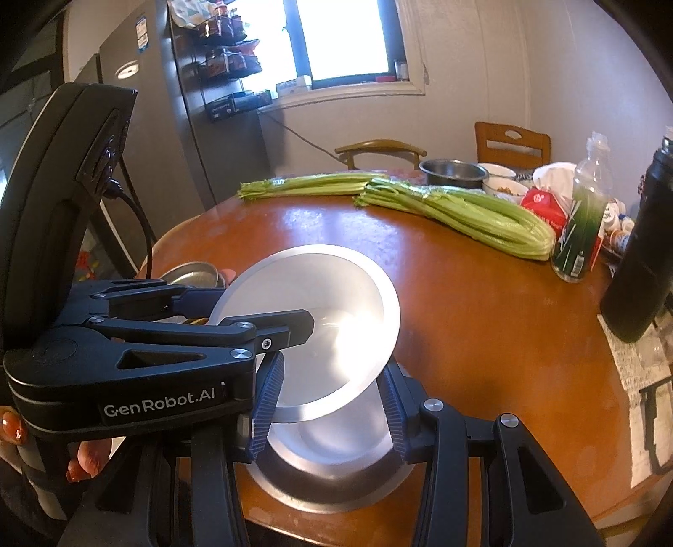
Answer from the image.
closest to lens, the point at (x=345, y=74) or the point at (x=172, y=295): the point at (x=172, y=295)
the point at (x=314, y=245)–the point at (x=345, y=74) distance: 145.2 cm
depth difference (the point at (x=448, y=143) farther than the point at (x=422, y=74)): 21.7 cm
the point at (x=246, y=428)-to-point at (x=260, y=463) depth gap: 8.1 cm
the point at (x=314, y=245) z distance from camera: 16.2 cm
